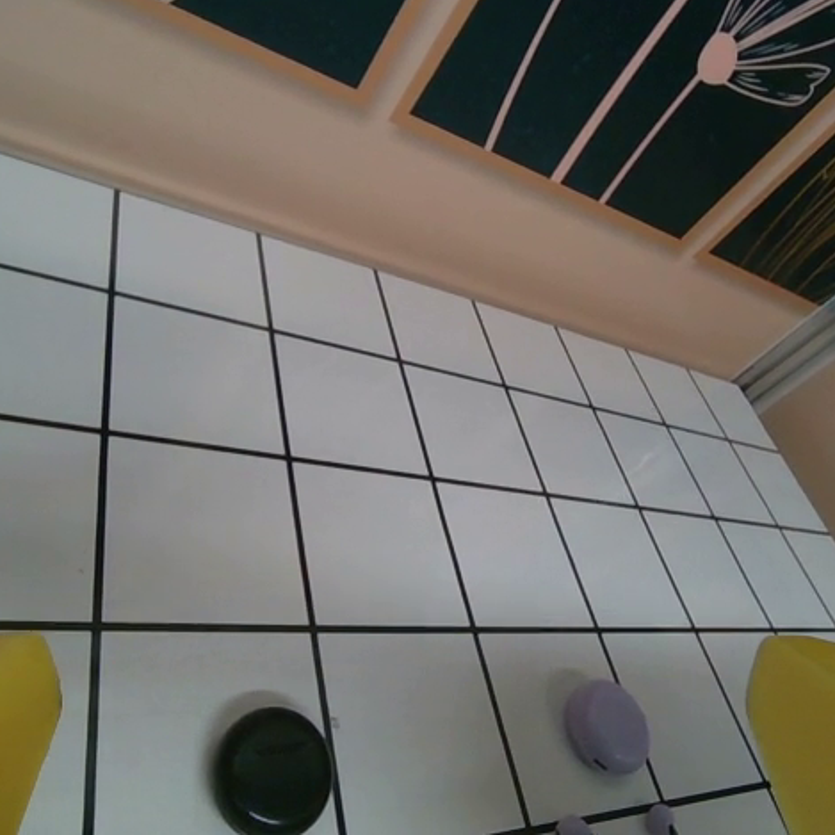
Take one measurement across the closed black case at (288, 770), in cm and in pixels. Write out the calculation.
Physical size ≈ 4.9 cm
Edge pixels: (212, 770), (332, 770)
Apparent size = 332 − 212 = 120 px
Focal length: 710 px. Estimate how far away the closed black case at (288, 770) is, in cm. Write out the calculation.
Distance = focal length × physical size / apparent size = 710 × 4.9 / 120 = 29.0 cm
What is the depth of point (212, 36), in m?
0.43
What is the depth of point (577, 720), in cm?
37.5
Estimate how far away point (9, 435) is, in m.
0.32
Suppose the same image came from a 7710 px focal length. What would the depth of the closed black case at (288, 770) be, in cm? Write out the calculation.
Distance = focal length × physical size / apparent size = 7710 × 4.9 / 120 = 314.8 cm
